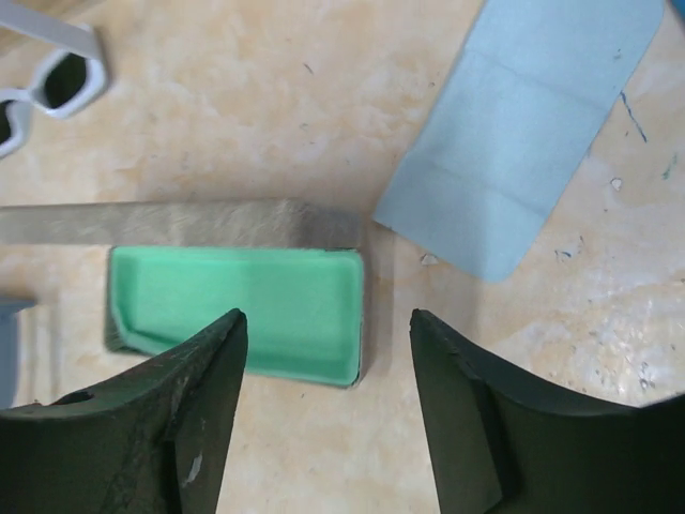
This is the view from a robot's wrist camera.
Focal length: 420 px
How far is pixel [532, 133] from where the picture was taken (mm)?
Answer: about 183 mm
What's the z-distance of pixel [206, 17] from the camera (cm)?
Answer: about 24.4 cm
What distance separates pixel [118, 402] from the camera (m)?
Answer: about 0.071 m
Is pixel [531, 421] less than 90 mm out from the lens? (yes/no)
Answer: yes
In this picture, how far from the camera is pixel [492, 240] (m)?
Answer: about 0.189 m
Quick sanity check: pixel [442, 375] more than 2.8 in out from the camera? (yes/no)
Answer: yes
